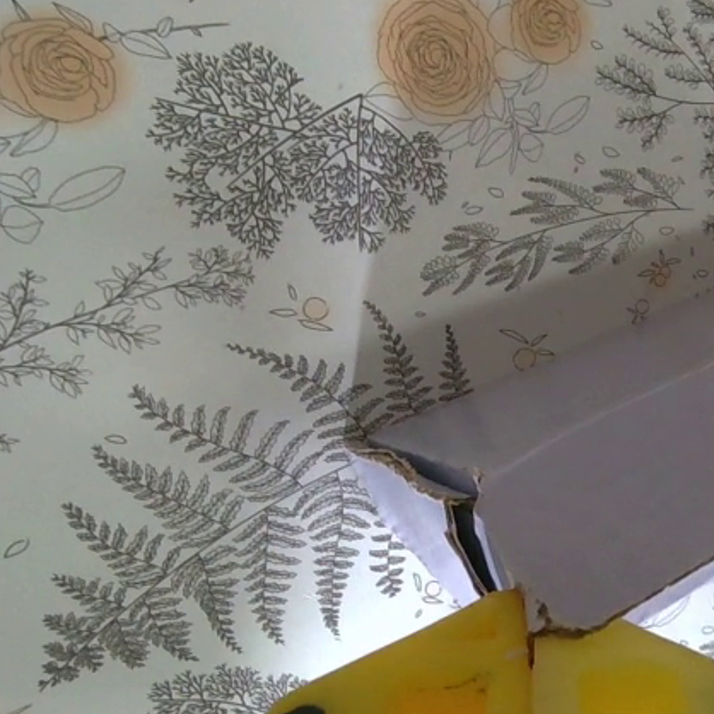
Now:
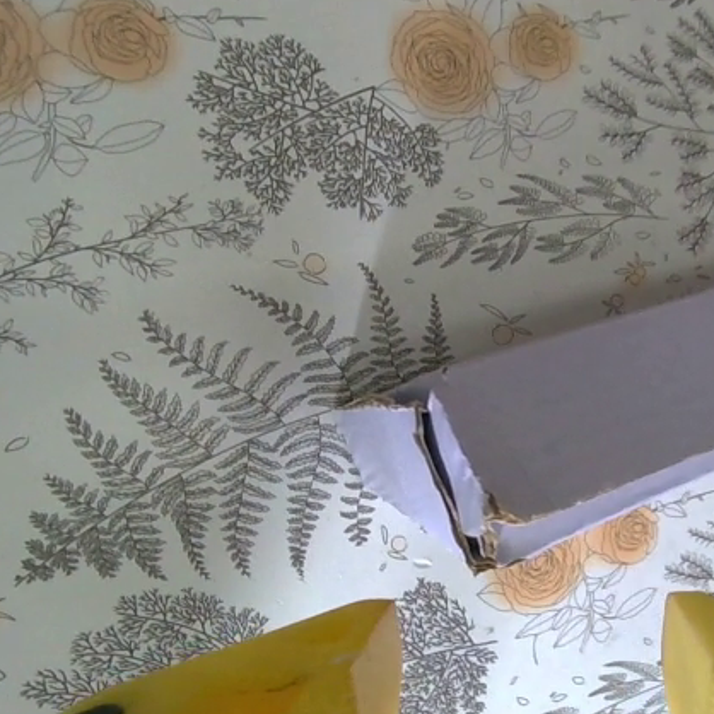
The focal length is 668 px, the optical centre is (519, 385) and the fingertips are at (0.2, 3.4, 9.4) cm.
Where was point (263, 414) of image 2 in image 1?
[278, 478]
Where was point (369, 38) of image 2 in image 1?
[350, 35]
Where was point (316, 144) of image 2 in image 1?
[303, 170]
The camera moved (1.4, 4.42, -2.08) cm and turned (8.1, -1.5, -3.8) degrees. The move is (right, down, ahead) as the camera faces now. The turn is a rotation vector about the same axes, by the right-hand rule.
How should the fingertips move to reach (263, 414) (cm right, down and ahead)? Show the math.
Same point in image 1: (278, 478)
Lens distortion: small
Corrected for the turn = (278, 478) rotated by (-8.1, 1.5, 3.8) degrees = (282, 559)
Parallax in y = 559 - 414 = 145 px
Pixels from centre = 559 - 385 = 174 px
Depth = (focal length * move down - pixels from centre * move ahead) / parallax = (668 * 4.42 - 174 * (-2.08)) / 145 = (2952.56 - (-361.92)) / 145 = 3314.48 / 145 = 22.9 cm
Right of the camera = (x - centre x) * depth / focal length = (263 - 519) * 22.9 / 668 = -8.8 cm
Down from the camera = (y - centre y) * depth / focal length = (414 - 385) * 22.9 / 668 = 1.0 cm
Offset = (right, down, depth) - fingertips = (-8.8, 1.0, 22.9) - (0.2, 3.4, 9.4) = (-9.0, -2.4, 13.5) cm
Would closing now pinch that exact spot? no
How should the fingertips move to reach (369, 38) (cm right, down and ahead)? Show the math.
Same point in image 1: (350, 35)
Lens distortion: small
Corrected for the turn = (350, 35) rotated by (-8.1, 1.5, 3.8) degrees = (397, 140)
Parallax in y = 140 - 38 = 102 px
Pixels from centre = 140 - 385 = -245 px
Depth = (focal length * move down - pixels from centre * move ahead) / parallax = (668 * 4.42 - (-245) * (-2.08)) / 102 = (2952.56 - 509.6) / 102 = 2442.96 / 102 = 24.0 cm
Right of the camera = (x - centre x) * depth / focal length = (369 - 519) * 24.0 / 668 = -5.4 cm
Down from the camera = (y - centre y) * depth / focal length = (38 - 385) * 24.0 / 668 = -12.5 cm
Offset = (right, down, depth) - fingertips = (-5.4, -12.5, 24.0) - (0.2, 3.4, 9.4) = (-5.6, -15.9, 14.6) cm
Would closing now pinch that exact spot? no
